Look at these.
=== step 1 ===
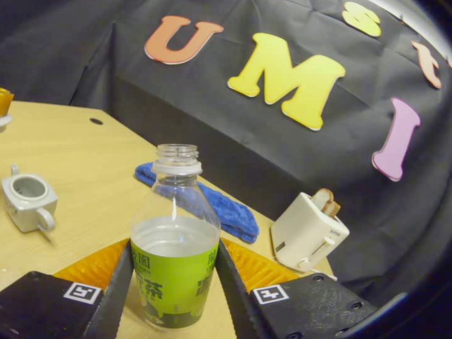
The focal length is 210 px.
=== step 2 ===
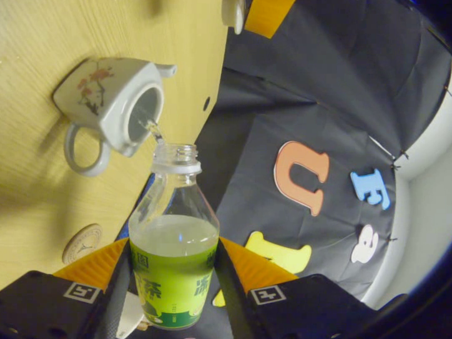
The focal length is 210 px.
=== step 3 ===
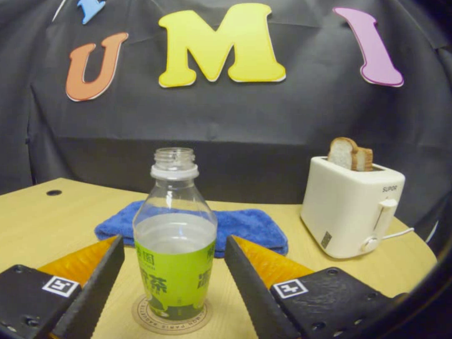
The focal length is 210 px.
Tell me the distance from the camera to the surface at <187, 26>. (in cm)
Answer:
45.5 cm.
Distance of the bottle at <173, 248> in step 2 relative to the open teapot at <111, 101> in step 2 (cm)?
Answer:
9.9 cm.
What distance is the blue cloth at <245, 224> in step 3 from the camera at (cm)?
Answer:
37.6 cm.
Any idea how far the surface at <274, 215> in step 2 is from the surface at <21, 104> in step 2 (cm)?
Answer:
75.9 cm.
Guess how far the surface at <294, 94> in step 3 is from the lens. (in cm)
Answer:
44.7 cm.
